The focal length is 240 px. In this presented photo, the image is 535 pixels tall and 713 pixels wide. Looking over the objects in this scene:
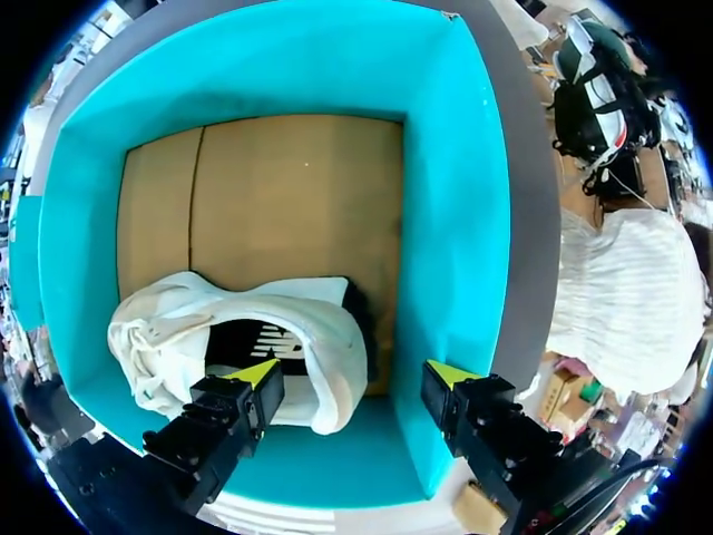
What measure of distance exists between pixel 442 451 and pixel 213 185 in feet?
0.920

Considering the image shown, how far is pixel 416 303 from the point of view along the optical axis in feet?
0.553

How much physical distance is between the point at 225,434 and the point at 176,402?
103 millimetres

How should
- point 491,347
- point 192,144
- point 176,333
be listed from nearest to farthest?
point 491,347 < point 176,333 < point 192,144

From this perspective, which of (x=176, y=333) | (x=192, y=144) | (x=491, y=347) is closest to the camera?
(x=491, y=347)

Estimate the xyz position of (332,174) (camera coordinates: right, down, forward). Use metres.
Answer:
(-0.020, -0.089, 0.199)

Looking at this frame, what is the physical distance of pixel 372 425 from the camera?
0.180 m

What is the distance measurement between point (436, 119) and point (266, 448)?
0.882ft

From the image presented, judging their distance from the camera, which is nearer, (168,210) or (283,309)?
(283,309)

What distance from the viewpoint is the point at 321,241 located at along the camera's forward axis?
8.09 inches

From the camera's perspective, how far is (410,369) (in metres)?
0.169

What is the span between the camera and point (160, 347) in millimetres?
96

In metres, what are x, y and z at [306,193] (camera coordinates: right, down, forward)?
(-0.042, -0.071, 0.199)

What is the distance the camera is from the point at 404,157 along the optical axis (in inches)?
7.68

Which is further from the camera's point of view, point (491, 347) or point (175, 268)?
point (175, 268)

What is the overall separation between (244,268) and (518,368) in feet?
1.170

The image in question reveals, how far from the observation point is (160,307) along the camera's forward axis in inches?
5.59

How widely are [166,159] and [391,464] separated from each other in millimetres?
367

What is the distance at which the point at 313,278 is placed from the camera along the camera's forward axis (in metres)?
0.201

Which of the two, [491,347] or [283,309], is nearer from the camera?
[491,347]

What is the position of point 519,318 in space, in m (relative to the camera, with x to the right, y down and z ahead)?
(0.204, 0.056, 0.235)

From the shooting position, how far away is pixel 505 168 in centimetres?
7.3

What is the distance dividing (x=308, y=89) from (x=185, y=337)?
20.1 centimetres
